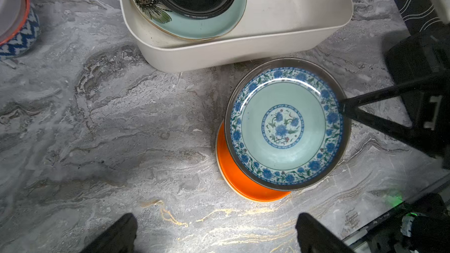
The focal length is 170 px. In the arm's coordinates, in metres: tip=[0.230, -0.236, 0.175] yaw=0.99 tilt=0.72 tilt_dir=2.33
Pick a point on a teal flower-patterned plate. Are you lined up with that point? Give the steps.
Teal flower-patterned plate: at (287, 133)
Where the gripper would land if lowered vertically: (193, 192)
Gap right in the image ≈ 0.116 m
Gap up in the image ≈ 0.073 m
Image right, in the arm's axes = (cos(yaw), sin(yaw)) = (cos(0.99), sin(0.99)) = (0.549, 0.836)
Image up, in the arm's axes = (-sin(yaw), cos(yaw)) = (-0.836, 0.549)
Move = gap right × image right + gap up × image up = 0.116 × (0.549, 0.836) + 0.073 × (-0.836, 0.549) = (0.003, 0.137) m
New position = tip + move = (0.230, -0.236) + (0.003, 0.137) = (0.233, -0.099) m
Distance to move = √(0.003² + 0.137²) = 0.137 m
Lined up (within 0.02 m)? 0.137 ≥ 0.02, so no
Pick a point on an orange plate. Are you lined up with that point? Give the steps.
Orange plate: at (245, 187)
Where the gripper would land if lowered vertically: (193, 192)
Gap right in the image ≈ 0.076 m
Gap up in the image ≈ 0.006 m
Image right, in the arm's axes = (cos(yaw), sin(yaw)) = (cos(0.99), sin(0.99)) = (0.549, 0.836)
Image up, in the arm's axes = (-sin(yaw), cos(yaw)) = (-0.836, 0.549)
Move = gap right × image right + gap up × image up = 0.076 × (0.549, 0.836) + 0.006 × (-0.836, 0.549) = (0.037, 0.067) m
New position = tip + move = (0.230, -0.236) + (0.037, 0.067) = (0.267, -0.169) m
Distance to move = √(0.037² + 0.067²) = 0.077 m
Lined up (within 0.02 m)? 0.077 ≥ 0.02, so no
